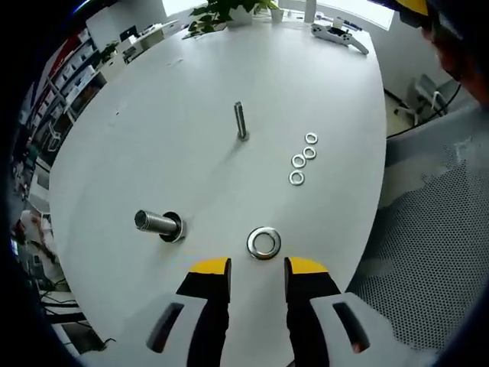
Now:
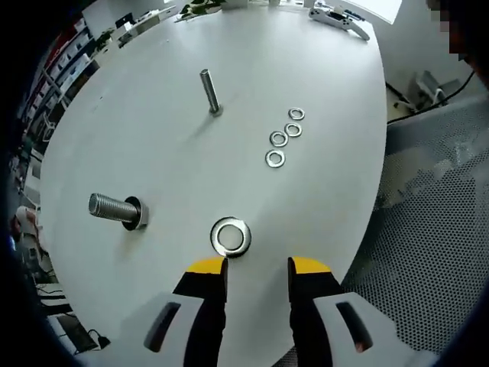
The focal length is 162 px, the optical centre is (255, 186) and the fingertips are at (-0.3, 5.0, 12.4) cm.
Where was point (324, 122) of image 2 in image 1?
[334, 144]
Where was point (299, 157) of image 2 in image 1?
[315, 176]
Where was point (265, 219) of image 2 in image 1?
[291, 227]
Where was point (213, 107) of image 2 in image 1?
[241, 132]
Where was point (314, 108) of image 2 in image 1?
[325, 132]
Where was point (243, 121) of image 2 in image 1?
[267, 145]
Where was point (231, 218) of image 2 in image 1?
[264, 228]
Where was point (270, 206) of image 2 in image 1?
[293, 217]
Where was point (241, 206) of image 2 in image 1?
[269, 217]
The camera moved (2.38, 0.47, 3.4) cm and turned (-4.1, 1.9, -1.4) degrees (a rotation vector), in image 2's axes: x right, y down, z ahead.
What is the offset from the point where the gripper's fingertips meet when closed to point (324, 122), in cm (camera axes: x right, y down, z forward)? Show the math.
Match in image 1: (334, 144)
Lens distortion: too large to triangulate
Depth by eye: about 17.1 cm
Right of the camera: about 8.2 cm
Down from the camera: about -7.7 cm
Offset = (right, down, depth) - fingertips = (8.2, -7.7, 17.1) - (-0.3, 5.0, 12.4) = (8.5, -12.7, 4.7) cm
Is that point where the fingertips would close? no
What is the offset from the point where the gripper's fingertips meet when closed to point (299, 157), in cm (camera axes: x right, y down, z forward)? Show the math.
Match in image 1: (315, 176)
Lens distortion: too large to triangulate
Depth by eye: about 15.8 cm
Right of the camera: about 4.4 cm
Down from the camera: about -3.0 cm
Offset = (right, down, depth) - fingertips = (4.4, -3.0, 15.8) - (-0.3, 5.0, 12.4) = (4.7, -8.0, 3.4) cm
Is that point where the fingertips would close? no
